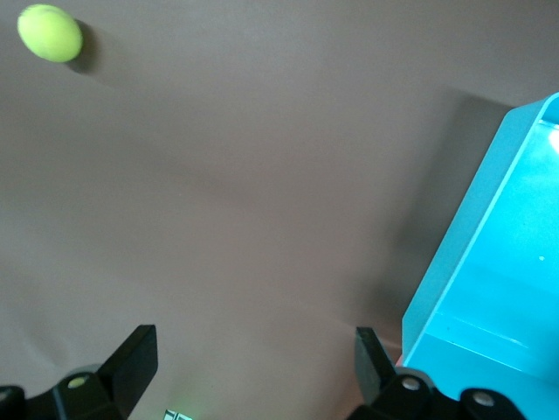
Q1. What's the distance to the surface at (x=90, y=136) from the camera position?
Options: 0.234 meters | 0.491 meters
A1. 0.491 meters

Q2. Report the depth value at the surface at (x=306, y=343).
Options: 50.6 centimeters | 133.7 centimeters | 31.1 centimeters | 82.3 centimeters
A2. 50.6 centimeters

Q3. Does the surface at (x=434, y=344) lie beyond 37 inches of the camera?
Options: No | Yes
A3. No

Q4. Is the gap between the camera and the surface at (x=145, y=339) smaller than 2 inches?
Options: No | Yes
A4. No

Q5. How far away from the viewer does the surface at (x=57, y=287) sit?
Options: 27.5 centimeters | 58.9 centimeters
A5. 58.9 centimeters

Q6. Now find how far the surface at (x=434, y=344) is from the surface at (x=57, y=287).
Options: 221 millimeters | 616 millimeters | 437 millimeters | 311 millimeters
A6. 616 millimeters

